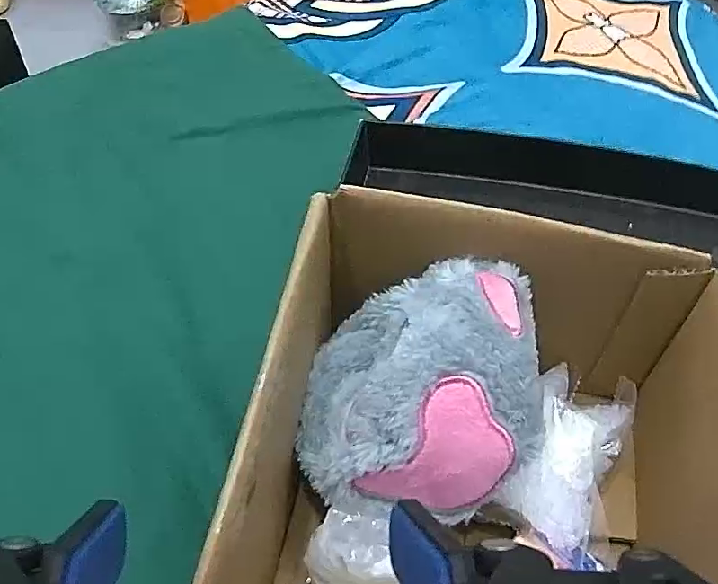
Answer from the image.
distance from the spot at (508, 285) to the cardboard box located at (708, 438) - 89mm
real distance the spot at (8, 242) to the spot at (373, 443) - 295mm
